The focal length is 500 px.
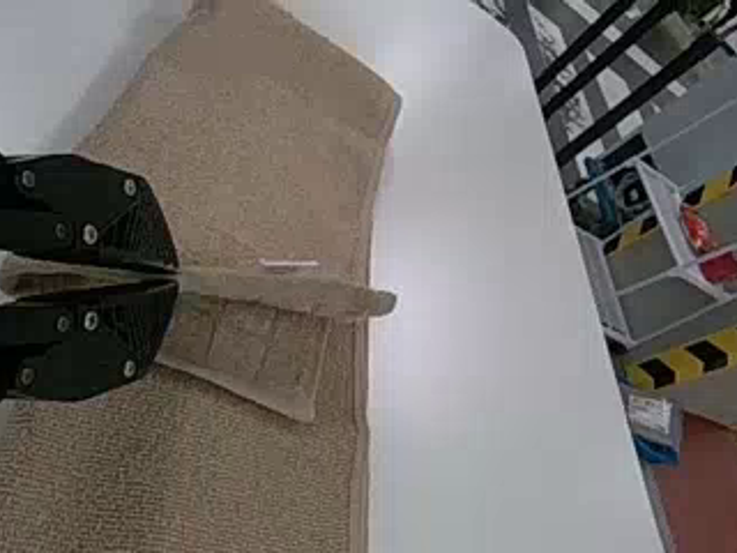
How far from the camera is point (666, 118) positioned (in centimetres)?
240.5

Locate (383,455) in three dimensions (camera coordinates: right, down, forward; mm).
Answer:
(8, 100, 281)

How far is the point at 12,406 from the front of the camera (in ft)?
0.63

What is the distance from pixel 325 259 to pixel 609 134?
10.831 ft

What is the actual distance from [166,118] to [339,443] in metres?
0.21

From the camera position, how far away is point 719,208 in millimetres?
2079

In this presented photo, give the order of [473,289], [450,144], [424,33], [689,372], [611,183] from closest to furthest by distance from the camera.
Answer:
1. [473,289]
2. [450,144]
3. [424,33]
4. [689,372]
5. [611,183]

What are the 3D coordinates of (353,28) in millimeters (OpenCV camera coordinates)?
(-16, -250, 502)

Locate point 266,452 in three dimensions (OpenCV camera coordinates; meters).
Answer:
(-0.048, 0.082, 0.232)

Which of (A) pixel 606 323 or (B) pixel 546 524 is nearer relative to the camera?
(B) pixel 546 524

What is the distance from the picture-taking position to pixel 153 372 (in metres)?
0.22

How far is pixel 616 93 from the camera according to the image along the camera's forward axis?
3.92 meters

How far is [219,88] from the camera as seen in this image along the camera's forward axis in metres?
0.32

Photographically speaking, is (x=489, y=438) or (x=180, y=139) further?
(x=489, y=438)

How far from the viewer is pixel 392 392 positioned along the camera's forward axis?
0.31m

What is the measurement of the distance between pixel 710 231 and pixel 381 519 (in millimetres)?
2303

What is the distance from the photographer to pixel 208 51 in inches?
13.11

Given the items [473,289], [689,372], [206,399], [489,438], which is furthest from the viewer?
[689,372]

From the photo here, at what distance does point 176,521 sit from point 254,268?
13.0 cm

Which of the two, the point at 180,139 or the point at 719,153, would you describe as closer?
the point at 180,139

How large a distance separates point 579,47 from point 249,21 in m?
1.96

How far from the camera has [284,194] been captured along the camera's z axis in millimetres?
313

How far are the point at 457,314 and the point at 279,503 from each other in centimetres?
20.0
